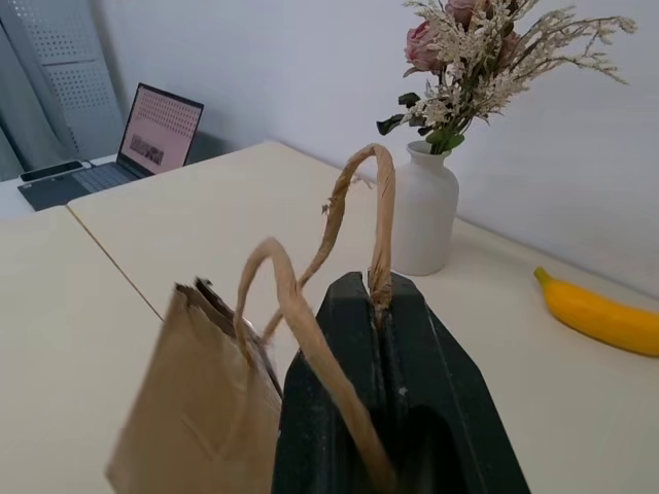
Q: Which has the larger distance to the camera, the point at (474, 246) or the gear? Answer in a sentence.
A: This photo doesn't show any gear.
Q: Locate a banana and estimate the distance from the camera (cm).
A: (601, 316), 38.3 centimetres
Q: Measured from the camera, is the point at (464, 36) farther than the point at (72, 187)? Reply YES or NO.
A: NO
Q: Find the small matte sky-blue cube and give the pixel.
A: I can't find the small matte sky-blue cube in this picture.
